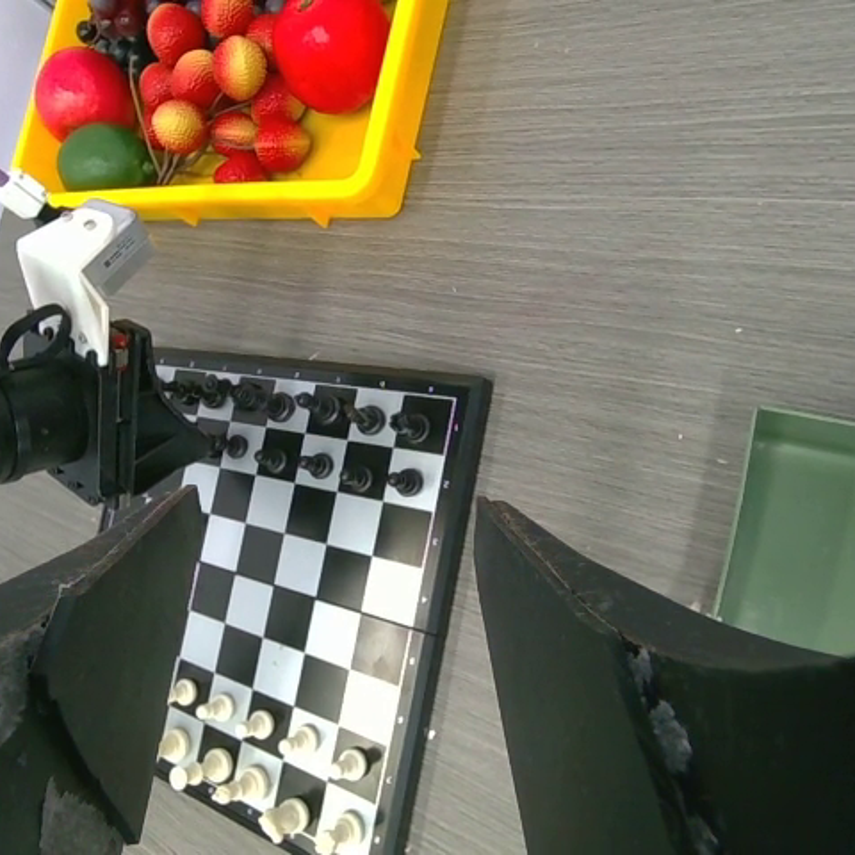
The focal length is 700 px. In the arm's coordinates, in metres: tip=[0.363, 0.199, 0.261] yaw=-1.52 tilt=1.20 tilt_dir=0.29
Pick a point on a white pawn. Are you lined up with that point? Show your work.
White pawn: pixel (259, 725)
Where the gripper would land if it went straight down: (595, 569)
Error right in the image ≈ -0.195 m
Error up in the image ≈ -0.086 m
Image right, in the arm's axes = (cos(yaw), sin(yaw)) = (cos(-1.52), sin(-1.52)) = (0.051, -0.999)
Image up, in the arm's axes = (-sin(yaw), cos(yaw)) = (0.999, 0.051)
Move = error right * image right + error up * image up = -0.195 * (0.051, -0.999) + (-0.086) * (0.999, 0.051) = (-0.096, 0.190) m
New position = tip + move = (0.363, 0.199) + (-0.096, 0.190) = (0.267, 0.389) m
Length of the move = sqrt((-0.096)^2 + 0.190^2) = 0.213 m
Lined up (within 0.02 m)? 0.213 >= 0.02, so no
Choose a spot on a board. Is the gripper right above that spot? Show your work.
Board: pixel (326, 579)
Where the gripper would land if it went straight down: (595, 569)
Error right in the image ≈ -0.148 m
Error up in the image ≈ -0.002 m
Image right, in the arm's axes = (cos(yaw), sin(yaw)) = (cos(-1.52), sin(-1.52)) = (0.051, -0.999)
Image up, in the arm's axes = (-sin(yaw), cos(yaw)) = (0.999, 0.051)
Move = error right * image right + error up * image up = -0.148 * (0.051, -0.999) + (-0.002) * (0.999, 0.051) = (-0.010, 0.148) m
New position = tip + move = (0.363, 0.199) + (-0.010, 0.148) = (0.353, 0.347) m
Length of the move = sqrt((-0.010)^2 + 0.148^2) = 0.148 m
Lined up (within 0.02 m)? 0.148 >= 0.02, so no
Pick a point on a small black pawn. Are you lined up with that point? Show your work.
Small black pawn: pixel (408, 481)
Where the gripper would land if it went straight down: (595, 569)
Error right in the image ≈ -0.091 m
Error up in the image ≈ 0.049 m
Image right, in the arm's axes = (cos(yaw), sin(yaw)) = (cos(-1.52), sin(-1.52)) = (0.051, -0.999)
Image up, in the arm's axes = (-sin(yaw), cos(yaw)) = (0.999, 0.051)
Move = error right * image right + error up * image up = -0.091 * (0.051, -0.999) + 0.049 * (0.999, 0.051) = (0.044, 0.093) m
New position = tip + move = (0.363, 0.199) + (0.044, 0.093) = (0.407, 0.292) m
Length of the move = sqrt(0.044^2 + 0.093^2) = 0.103 m
Lined up (within 0.02 m)? 0.103 >= 0.02, so no
